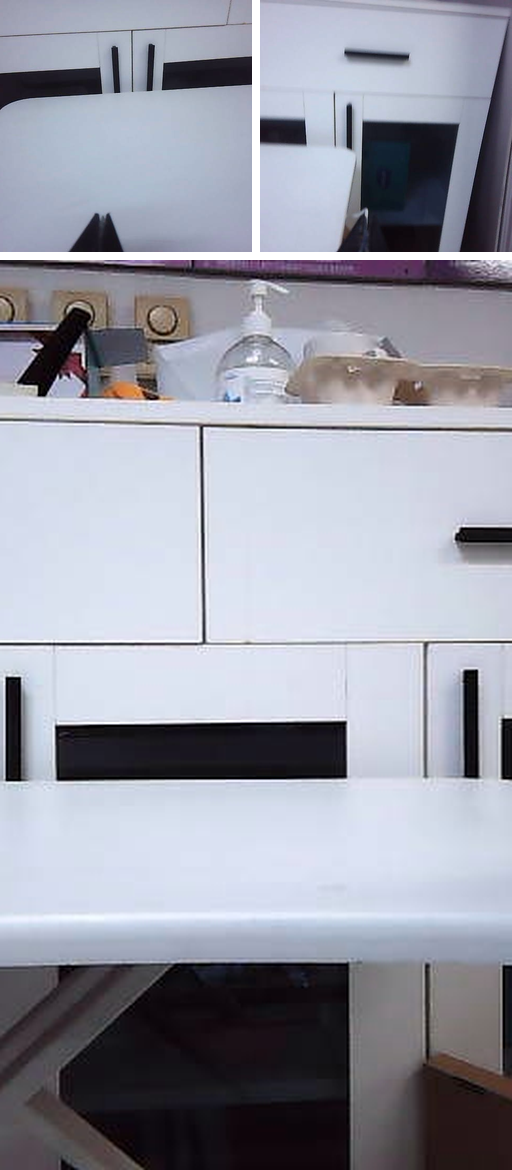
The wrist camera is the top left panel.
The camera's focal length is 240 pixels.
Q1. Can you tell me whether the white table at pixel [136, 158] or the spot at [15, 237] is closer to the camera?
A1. spot at [15, 237]

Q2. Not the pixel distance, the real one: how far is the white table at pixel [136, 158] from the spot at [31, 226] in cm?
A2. 14.5

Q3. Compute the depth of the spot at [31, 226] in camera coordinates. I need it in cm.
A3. 22.8

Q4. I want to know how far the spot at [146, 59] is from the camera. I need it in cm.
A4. 51.9

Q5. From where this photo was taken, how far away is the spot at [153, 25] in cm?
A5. 48.6

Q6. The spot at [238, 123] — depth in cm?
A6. 38.3

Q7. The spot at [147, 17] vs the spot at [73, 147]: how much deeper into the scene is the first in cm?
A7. 14.0

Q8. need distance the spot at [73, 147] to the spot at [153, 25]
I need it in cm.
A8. 30.8

